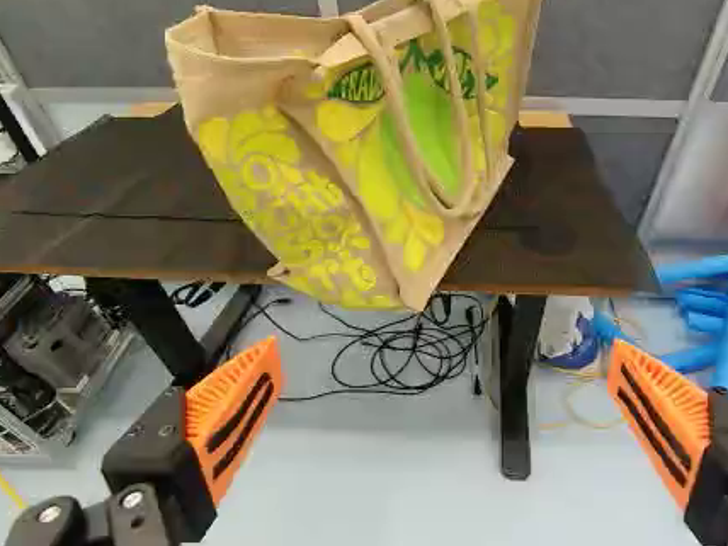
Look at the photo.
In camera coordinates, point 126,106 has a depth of 116.8 centimeters.
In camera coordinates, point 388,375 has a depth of 119.0 centimeters.
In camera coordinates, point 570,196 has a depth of 62.6 centimeters.
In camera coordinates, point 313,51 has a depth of 39.0 centimeters.
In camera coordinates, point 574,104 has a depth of 89.4 centimeters.
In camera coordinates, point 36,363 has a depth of 105.9 centimeters.
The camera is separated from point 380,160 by 46.5 centimeters.
